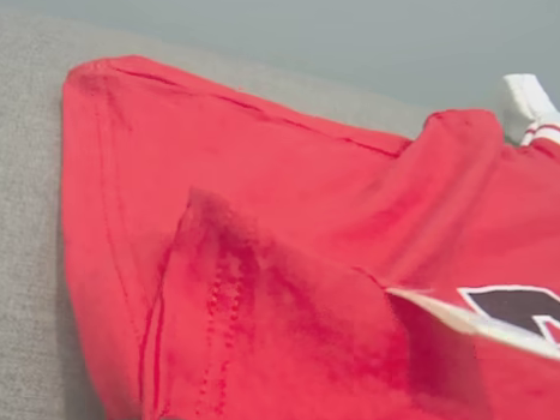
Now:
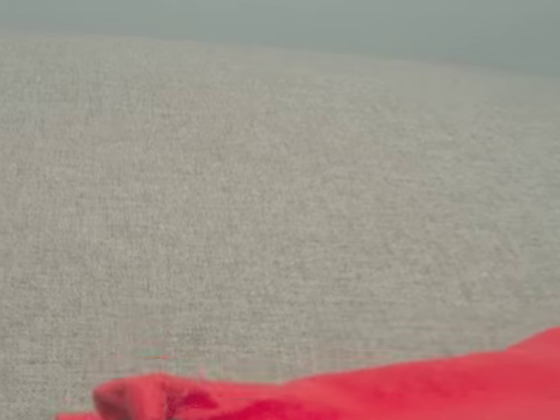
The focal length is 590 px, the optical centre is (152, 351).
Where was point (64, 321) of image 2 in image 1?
[19, 241]
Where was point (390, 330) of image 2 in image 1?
hidden
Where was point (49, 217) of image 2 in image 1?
[21, 156]
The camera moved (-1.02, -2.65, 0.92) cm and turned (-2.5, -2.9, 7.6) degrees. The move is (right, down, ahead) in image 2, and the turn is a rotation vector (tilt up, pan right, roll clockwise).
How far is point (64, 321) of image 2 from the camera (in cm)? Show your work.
Same point in image 1: (19, 241)
Lens distortion: small
Without the rotation = (19, 241) rotated by (2.5, 2.9, -7.6) degrees = (34, 232)
Parallax in y = 232 - 321 = -89 px
Pixels from centre = 232 - 351 = -119 px
Depth = (focal length * move down - pixels from centre * move ahead) / parallax = (590 * (-2.65) - (-119) * 0.92) / (-89) = (-1563.5 - (-109.48)) / (-89) = -1454.02 / (-89) = 16.3 cm
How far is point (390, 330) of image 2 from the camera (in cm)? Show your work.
Same point in image 1: hidden, so can't triangulate
Estimated depth: about 16.9 cm
